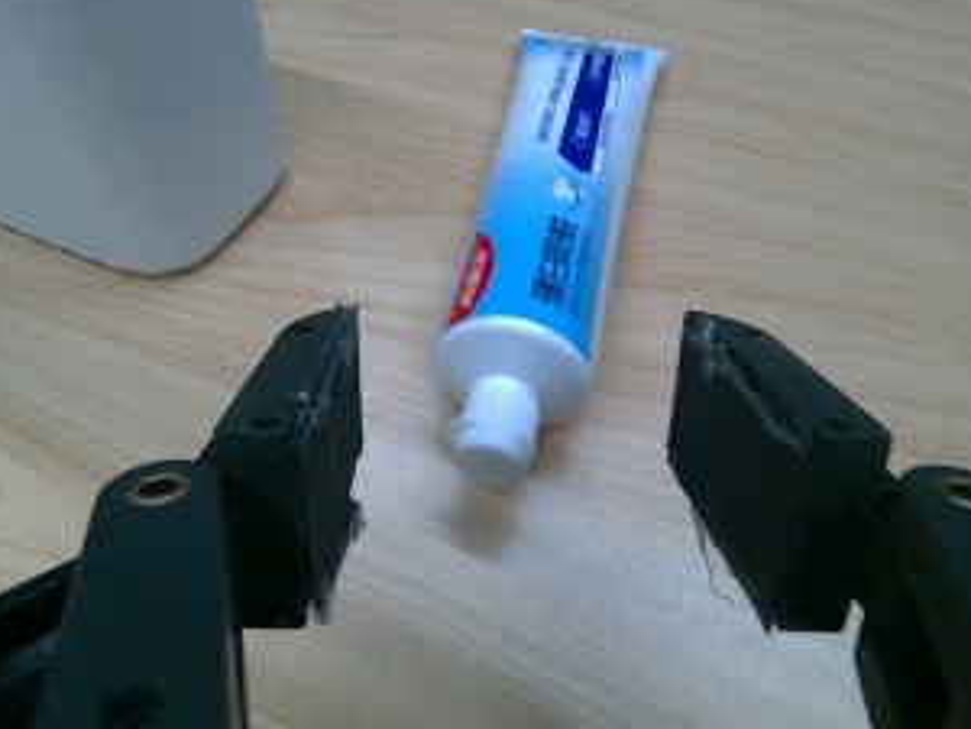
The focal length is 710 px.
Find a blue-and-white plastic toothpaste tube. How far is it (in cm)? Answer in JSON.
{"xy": [516, 348], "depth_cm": 15.4}
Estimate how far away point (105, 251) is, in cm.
19.4
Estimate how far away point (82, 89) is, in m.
0.154
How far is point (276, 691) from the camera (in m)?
0.141
